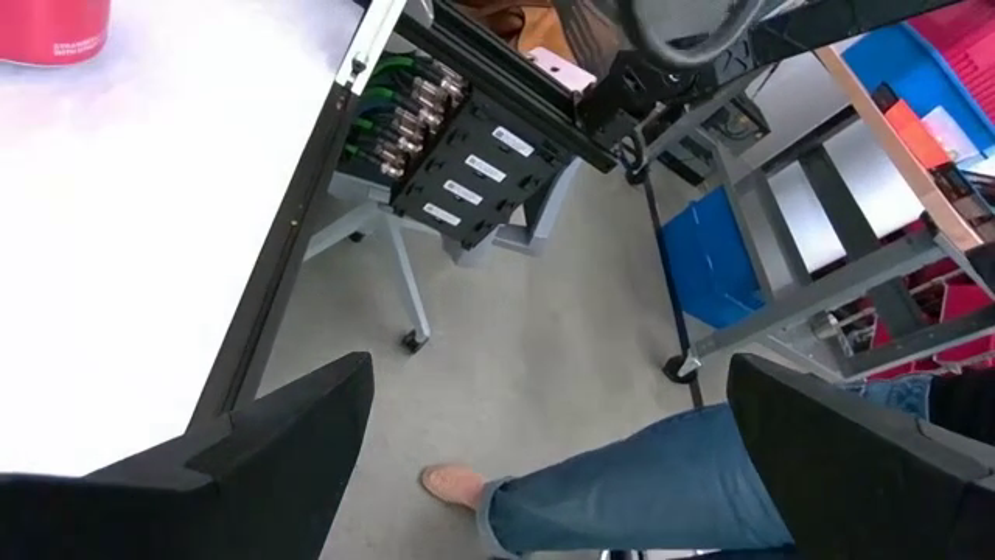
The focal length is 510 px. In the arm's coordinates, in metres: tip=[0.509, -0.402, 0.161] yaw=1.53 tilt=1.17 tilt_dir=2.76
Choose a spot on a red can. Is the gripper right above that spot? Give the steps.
Red can: pixel (53, 30)
Going straight down, the gripper lands at: (289, 523)
Offset right in the picture ≈ -0.160 m
Offset up in the picture ≈ 0.165 m
Picture right, in the arm's axes = (cos(yaw), sin(yaw)) = (cos(1.53), sin(1.53)) = (0.041, 0.999)
Picture up, in the arm's axes = (-sin(yaw), cos(yaw)) = (-0.999, 0.041)
Move = offset right × picture right + offset up × picture up = -0.160 × (0.041, 0.999) + 0.165 × (-0.999, 0.041) = (-0.171, -0.153) m
Target = tip + move = (0.509, -0.402) + (-0.171, -0.153) = (0.338, -0.555) m
Length of the move = √((-0.171)² + (-0.153)²) = 0.229 m
Lined up (within 0.02 m)? 0.229 ≥ 0.02, so no
